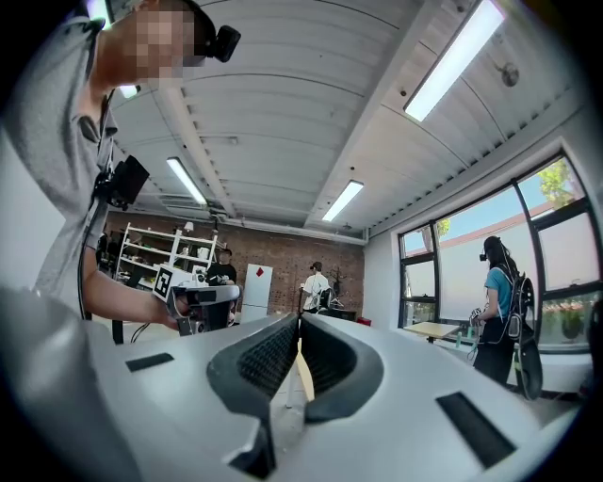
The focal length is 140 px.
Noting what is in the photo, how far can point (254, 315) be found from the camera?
258.8 centimetres

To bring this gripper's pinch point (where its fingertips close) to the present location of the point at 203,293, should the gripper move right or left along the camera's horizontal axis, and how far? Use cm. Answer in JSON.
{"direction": "left", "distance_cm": 16.4}

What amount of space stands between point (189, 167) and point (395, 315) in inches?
197.43

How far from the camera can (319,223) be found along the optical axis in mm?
3768

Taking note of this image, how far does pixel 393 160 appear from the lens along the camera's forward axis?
154.0 cm

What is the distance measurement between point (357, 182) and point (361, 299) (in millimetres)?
3241

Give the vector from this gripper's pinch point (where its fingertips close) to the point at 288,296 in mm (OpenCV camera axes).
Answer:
(-287, 1239, 3292)

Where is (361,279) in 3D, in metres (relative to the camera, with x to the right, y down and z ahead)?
(1.729, 1.008, 3.830)

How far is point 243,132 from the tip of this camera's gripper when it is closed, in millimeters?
2077

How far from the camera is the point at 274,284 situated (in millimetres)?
3409

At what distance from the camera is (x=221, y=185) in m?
2.507

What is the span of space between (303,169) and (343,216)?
1657 millimetres

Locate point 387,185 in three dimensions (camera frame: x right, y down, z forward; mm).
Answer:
(1426, -953, 2034)

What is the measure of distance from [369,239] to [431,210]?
1.957 meters

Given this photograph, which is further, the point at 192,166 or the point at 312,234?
the point at 312,234

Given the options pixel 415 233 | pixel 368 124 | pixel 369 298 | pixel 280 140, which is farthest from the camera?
pixel 369 298

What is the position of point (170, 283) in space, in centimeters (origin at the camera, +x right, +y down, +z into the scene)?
(-24.0, 7.4, 20.3)

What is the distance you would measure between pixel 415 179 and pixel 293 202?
2.288m

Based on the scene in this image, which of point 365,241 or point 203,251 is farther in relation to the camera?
point 365,241

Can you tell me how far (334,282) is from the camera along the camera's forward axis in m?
3.555

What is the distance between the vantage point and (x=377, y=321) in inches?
115.79

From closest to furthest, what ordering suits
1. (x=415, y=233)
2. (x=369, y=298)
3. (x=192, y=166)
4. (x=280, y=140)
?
(x=280, y=140), (x=192, y=166), (x=415, y=233), (x=369, y=298)

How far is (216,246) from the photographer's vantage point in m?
3.249

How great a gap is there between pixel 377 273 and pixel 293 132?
11.365ft

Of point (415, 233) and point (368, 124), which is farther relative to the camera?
point (415, 233)

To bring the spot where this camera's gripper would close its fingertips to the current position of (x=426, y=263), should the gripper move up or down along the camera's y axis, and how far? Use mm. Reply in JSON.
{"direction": "down", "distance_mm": 329}

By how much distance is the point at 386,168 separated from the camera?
169.5cm
